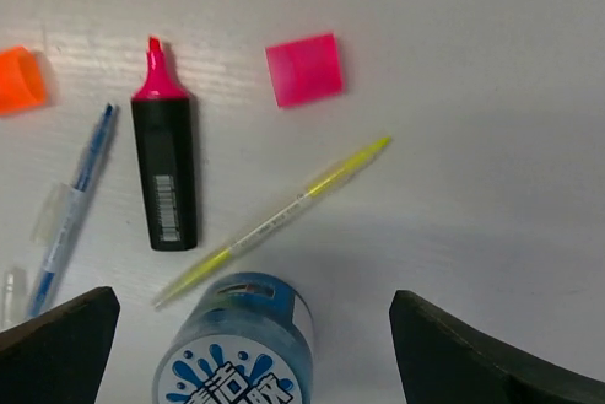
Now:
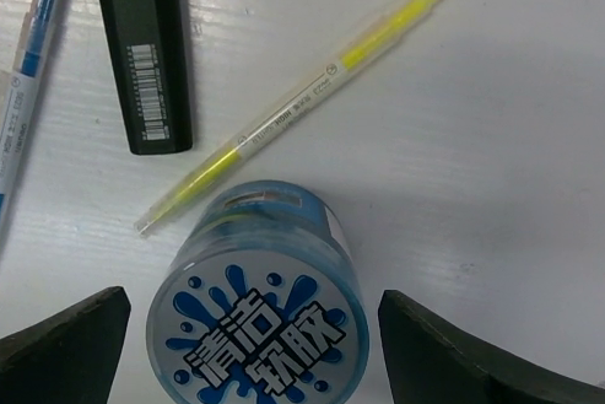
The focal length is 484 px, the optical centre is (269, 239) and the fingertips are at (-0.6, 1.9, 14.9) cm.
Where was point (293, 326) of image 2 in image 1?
[256, 389]
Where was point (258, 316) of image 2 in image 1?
[232, 381]
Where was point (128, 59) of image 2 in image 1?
[153, 184]
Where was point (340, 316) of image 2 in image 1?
[289, 384]
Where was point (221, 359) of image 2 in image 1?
out of view
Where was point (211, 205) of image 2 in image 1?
[209, 290]
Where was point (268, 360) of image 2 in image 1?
out of view
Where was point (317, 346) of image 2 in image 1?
out of view
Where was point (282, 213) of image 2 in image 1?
[255, 305]
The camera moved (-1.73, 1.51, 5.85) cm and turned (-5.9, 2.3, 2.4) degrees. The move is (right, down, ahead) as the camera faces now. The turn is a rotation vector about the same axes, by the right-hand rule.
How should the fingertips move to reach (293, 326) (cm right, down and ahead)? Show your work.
Match in image 1: (256, 389)
Lens distortion: small
Corrected for the turn = (256, 389) rotated by (5.9, -2.3, -2.4) degrees = (242, 337)
Disparity in x = 242 - 293 = -51 px
Pixels from centre = 242 - 269 = -27 px
Depth = (focal length * move right - pixels from centre * move ahead) / disparity = (484 * (-1.73) - (-27) * 5.85) / (-51) = (-837.32 - (-157.95)) / (-51) = -679.37 / (-51) = 13.3 cm
Right of the camera = (x - centre x) * depth / focal length = (293 - 269) * 13.3 / 484 = 0.7 cm
Down from the camera = (y - centre y) * depth / focal length = (326 - 239) * 13.3 / 484 = 2.4 cm
From the fingertips = (right, down, depth) - fingertips = (0.7, 2.4, 13.3) - (-0.6, 1.9, 14.9) = (1.3, 0.5, -1.6) cm
Between the fingers? yes
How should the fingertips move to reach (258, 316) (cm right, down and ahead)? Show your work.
Match in image 1: (232, 381)
Lens distortion: small
Corrected for the turn = (232, 381) rotated by (5.9, -2.3, -2.4) degrees = (218, 330)
Disparity in x = 218 - 258 = -40 px
Pixels from centre = 218 - 269 = -51 px
Depth = (focal length * move right - pixels from centre * move ahead) / disparity = (484 * (-1.73) - (-51) * 5.85) / (-40) = (-837.32 - (-298.35)) / (-40) = -538.97 / (-40) = 13.5 cm
Right of the camera = (x - centre x) * depth / focal length = (258 - 269) * 13.5 / 484 = -0.3 cm
Down from the camera = (y - centre y) * depth / focal length = (316 - 239) * 13.5 / 484 = 2.1 cm
From the fingertips = (right, down, depth) - fingertips = (-0.3, 2.1, 13.5) - (-0.6, 1.9, 14.9) = (0.3, 0.2, -1.4) cm
Between the fingers? yes
